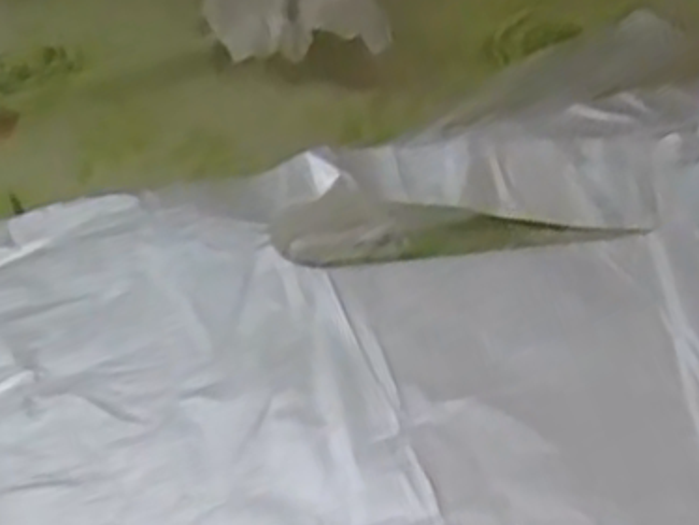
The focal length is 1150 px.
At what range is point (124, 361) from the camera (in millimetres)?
459

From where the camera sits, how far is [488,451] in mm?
444

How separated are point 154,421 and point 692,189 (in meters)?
0.294

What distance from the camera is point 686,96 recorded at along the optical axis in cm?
62.9

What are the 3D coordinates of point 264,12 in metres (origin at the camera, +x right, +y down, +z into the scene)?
(-0.047, -0.137, 0.637)

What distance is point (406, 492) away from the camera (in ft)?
1.392

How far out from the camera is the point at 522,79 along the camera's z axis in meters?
0.639

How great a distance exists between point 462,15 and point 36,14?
0.248 metres

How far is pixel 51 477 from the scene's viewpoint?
0.416 m

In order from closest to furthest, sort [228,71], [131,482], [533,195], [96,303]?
[131,482] < [96,303] < [533,195] < [228,71]

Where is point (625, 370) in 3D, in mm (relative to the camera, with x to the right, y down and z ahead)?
(113, 45, 481)

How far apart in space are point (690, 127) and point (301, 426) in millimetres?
279

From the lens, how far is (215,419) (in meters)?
0.444

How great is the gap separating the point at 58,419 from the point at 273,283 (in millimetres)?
111

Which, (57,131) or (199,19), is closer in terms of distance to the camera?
(57,131)

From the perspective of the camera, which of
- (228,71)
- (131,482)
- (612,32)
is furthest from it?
(612,32)

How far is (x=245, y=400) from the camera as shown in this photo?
17.73 inches

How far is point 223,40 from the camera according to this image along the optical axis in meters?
0.627

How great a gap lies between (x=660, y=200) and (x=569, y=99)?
0.079 metres

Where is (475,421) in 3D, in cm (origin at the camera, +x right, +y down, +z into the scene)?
(4.9, 6.2, 45.4)

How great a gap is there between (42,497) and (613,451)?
0.217m

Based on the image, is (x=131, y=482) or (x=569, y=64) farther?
(x=569, y=64)

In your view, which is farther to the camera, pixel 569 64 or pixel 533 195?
pixel 569 64
